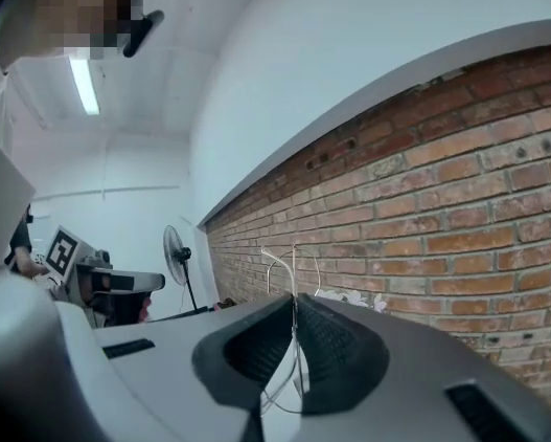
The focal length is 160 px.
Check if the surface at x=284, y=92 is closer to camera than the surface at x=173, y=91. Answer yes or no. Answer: Yes.
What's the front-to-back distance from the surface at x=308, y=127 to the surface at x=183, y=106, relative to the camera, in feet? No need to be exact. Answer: Estimated 5ft.
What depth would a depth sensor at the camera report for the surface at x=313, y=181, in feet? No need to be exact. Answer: Looks like 2ft.
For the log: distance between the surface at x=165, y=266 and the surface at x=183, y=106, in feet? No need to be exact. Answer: roughly 8ft
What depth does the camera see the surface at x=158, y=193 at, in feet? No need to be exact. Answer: 7ft from the camera.
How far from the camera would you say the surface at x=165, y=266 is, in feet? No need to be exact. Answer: It's about 7ft away.
